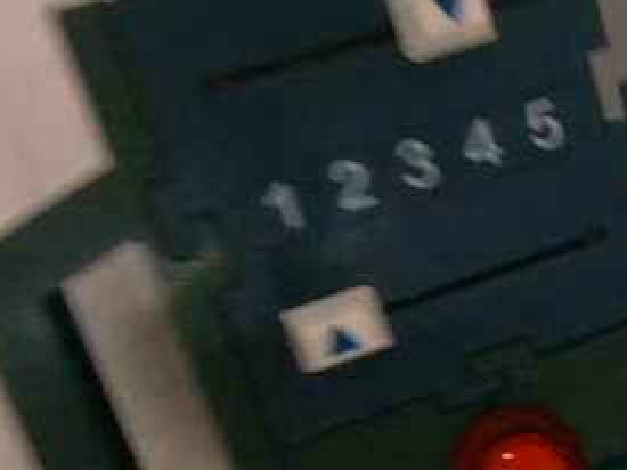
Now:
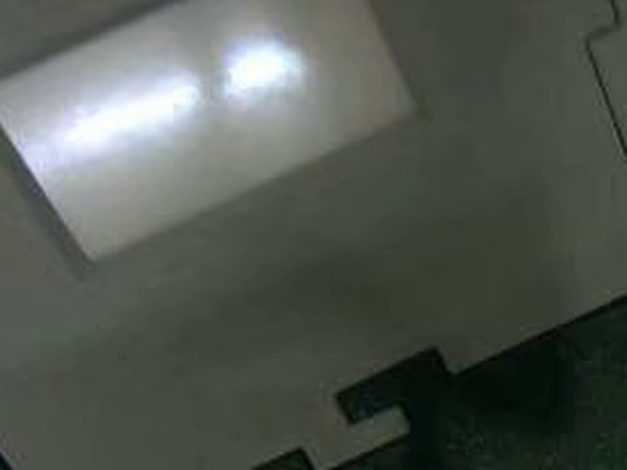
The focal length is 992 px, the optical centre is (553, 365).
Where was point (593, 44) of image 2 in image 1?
out of view
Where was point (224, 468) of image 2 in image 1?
out of view
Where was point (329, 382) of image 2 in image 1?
out of view
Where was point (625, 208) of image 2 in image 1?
out of view
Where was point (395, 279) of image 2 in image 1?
out of view
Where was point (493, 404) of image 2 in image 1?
out of view
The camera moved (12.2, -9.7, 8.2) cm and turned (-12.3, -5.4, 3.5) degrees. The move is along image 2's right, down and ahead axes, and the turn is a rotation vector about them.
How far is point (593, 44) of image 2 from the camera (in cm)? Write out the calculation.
Same point in image 1: out of view, so can't triangulate
Depth ~ 13.7 cm
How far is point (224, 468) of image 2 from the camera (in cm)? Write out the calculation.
Same point in image 1: out of view, so can't triangulate
Depth ~ 14.8 cm
